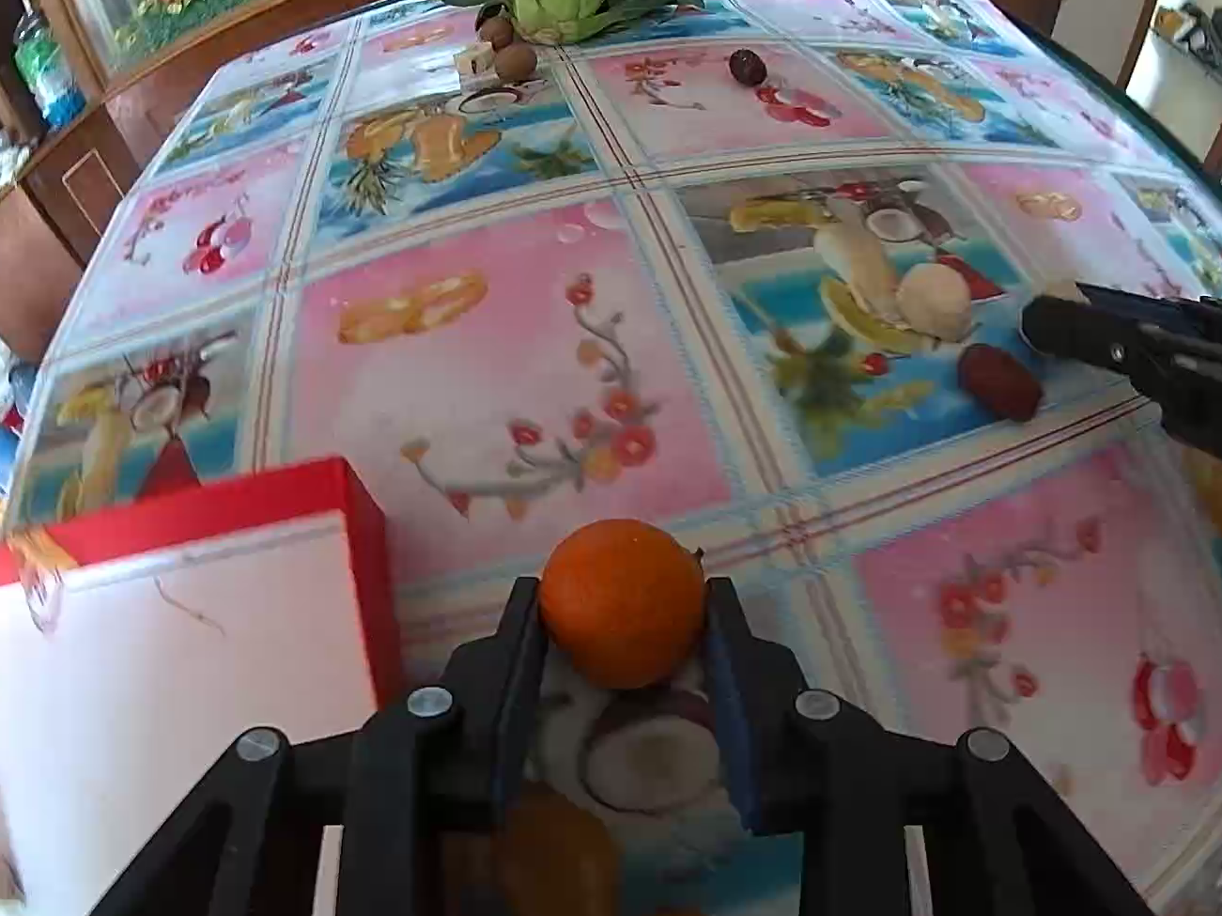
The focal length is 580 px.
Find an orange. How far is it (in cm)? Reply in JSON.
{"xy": [624, 603], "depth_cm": 9.9}
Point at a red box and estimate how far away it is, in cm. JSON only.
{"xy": [157, 519], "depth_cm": 11.6}
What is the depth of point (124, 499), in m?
0.147
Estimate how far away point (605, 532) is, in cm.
10.8
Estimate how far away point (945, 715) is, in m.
0.110
